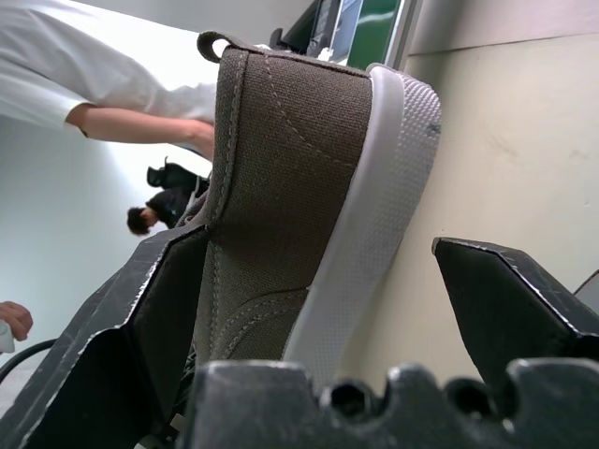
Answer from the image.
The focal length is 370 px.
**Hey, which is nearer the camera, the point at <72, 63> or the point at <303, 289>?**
the point at <303, 289>

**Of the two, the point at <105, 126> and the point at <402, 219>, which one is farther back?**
the point at <105, 126>

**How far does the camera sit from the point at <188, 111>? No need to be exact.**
0.93 metres

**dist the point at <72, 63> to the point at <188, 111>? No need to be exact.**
0.28 metres

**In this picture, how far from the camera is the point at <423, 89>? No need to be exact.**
0.10 metres

